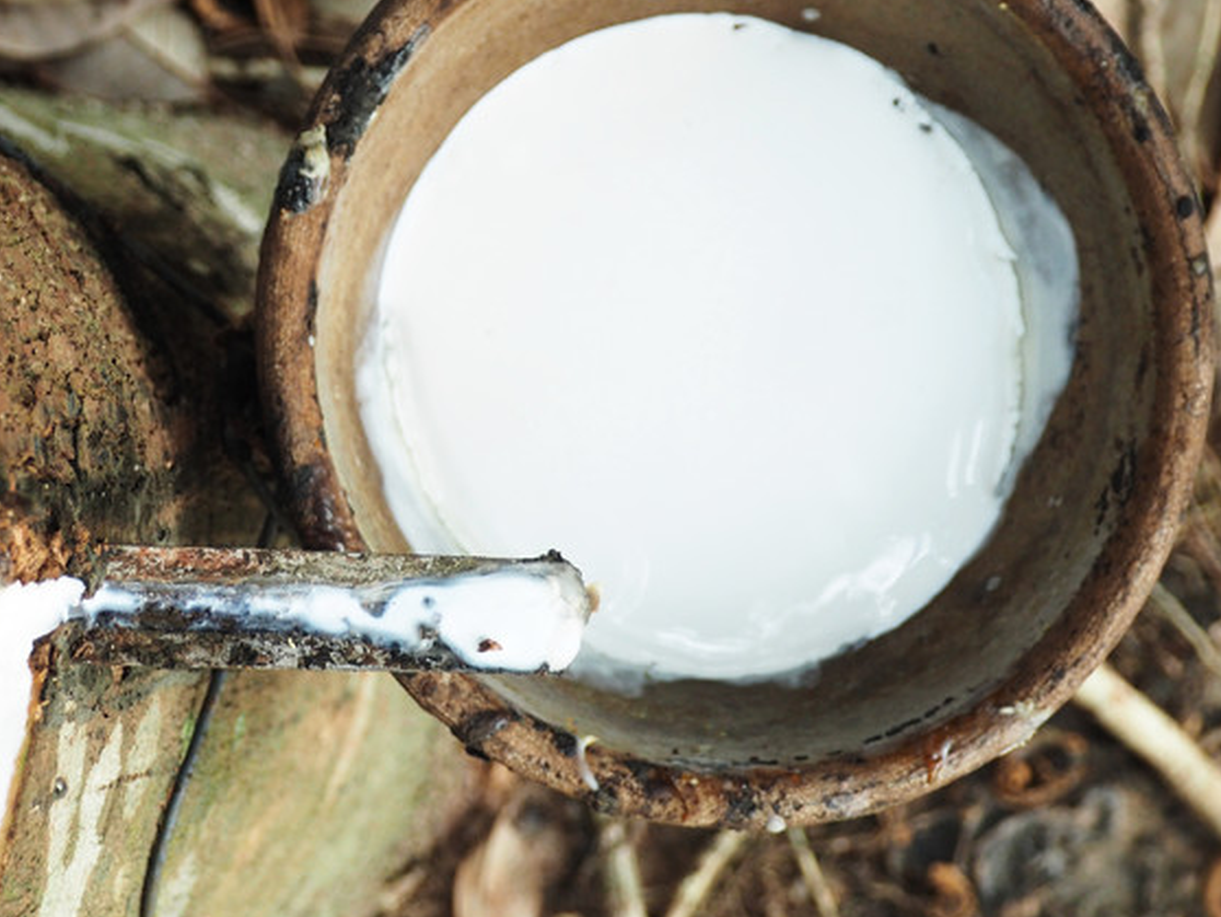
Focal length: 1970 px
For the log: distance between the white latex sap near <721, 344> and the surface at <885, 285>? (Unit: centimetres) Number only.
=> 2.8
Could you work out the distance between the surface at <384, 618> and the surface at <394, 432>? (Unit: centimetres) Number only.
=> 9.2
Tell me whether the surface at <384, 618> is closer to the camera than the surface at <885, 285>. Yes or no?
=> yes
